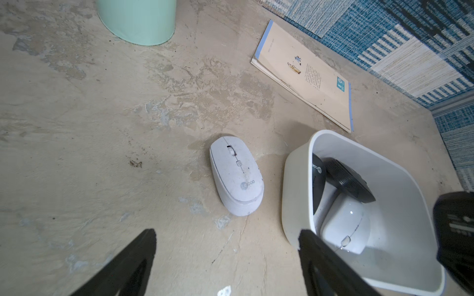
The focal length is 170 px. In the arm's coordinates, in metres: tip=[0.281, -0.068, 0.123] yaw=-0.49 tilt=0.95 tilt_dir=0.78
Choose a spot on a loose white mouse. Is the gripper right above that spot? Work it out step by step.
Loose white mouse: pixel (236, 176)
Spot straight below the gripper: (192, 230)
Gap right in the picture ≈ 0.041 m
Gap up in the picture ≈ 0.055 m
Picture right, in the arm's axes = (cos(yaw), sin(yaw)) = (cos(-0.49), sin(-0.49)) = (0.882, -0.471)
Picture up, in the arm's axes = (-sin(yaw), cos(yaw)) = (0.471, 0.882)
Move = gap right × picture right + gap up × picture up = 0.041 × (0.882, -0.471) + 0.055 × (0.471, 0.882) = (0.062, 0.029) m
New position = tip + move = (0.281, -0.068) + (0.062, 0.029) = (0.343, -0.039) m
Length of the move = √(0.062² + 0.029²) = 0.068 m
Lined up (within 0.02 m)? 0.068 ≥ 0.02, so no
